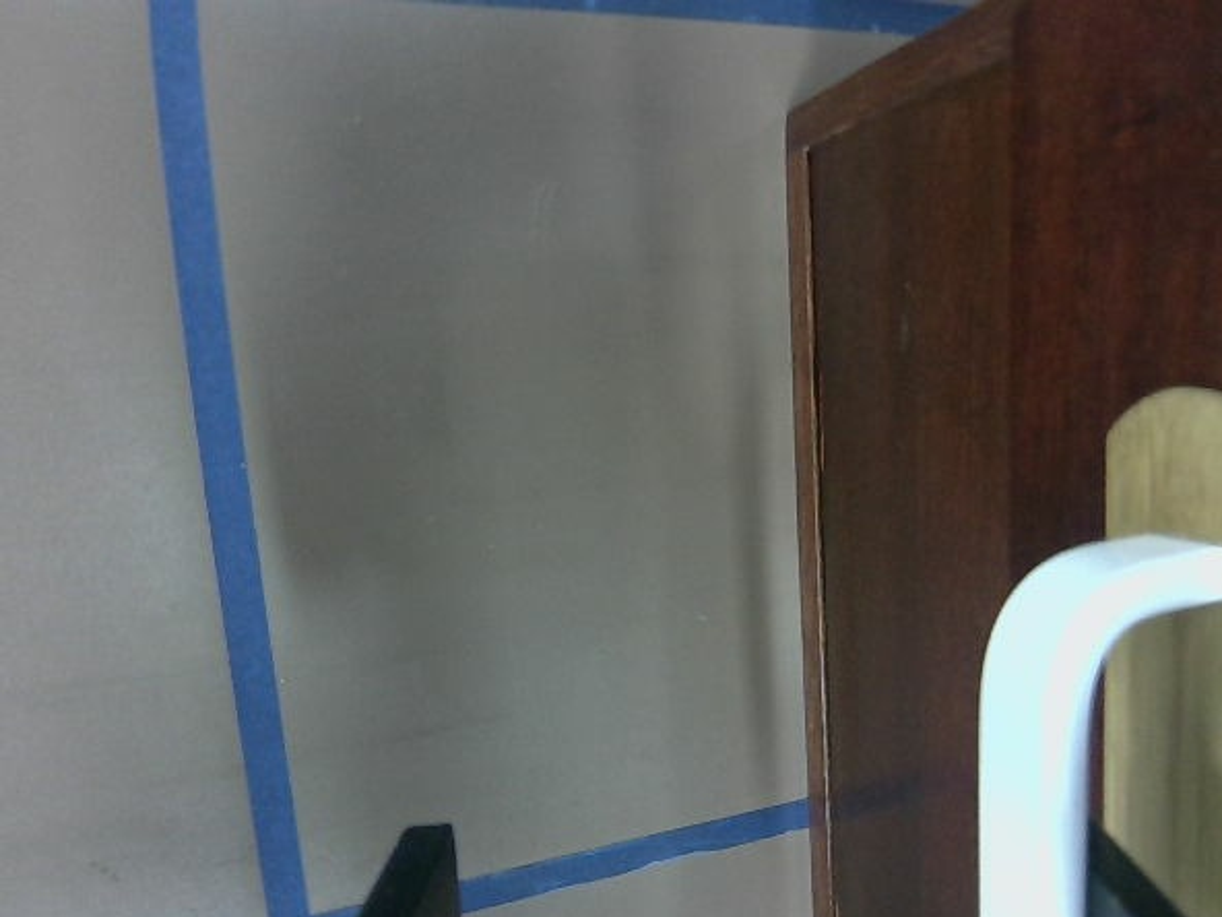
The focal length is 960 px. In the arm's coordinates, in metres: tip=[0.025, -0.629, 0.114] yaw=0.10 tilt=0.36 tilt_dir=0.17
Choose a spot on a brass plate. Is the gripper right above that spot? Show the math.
Brass plate: pixel (1208, 682)
Spot straight below the gripper: (568, 672)
Error right in the picture ≈ 0.055 m
Error up in the picture ≈ 0.032 m
Picture right, in the arm's axes = (cos(yaw), sin(yaw)) = (cos(0.10), sin(0.10)) = (0.995, 0.100)
Picture up, in the arm's axes = (-sin(yaw), cos(yaw)) = (-0.100, 0.995)
Move = error right * picture right + error up * picture up = 0.055 * (0.995, 0.100) + 0.032 * (-0.100, 0.995) = (0.052, 0.037) m
Goal = tip + move = (0.025, -0.629) + (0.052, 0.037) = (0.077, -0.592) m
Length of the move = sqrt(0.052^2 + 0.037^2) = 0.064 m
Lined up (within 0.02 m)? 0.064 >= 0.02, so no
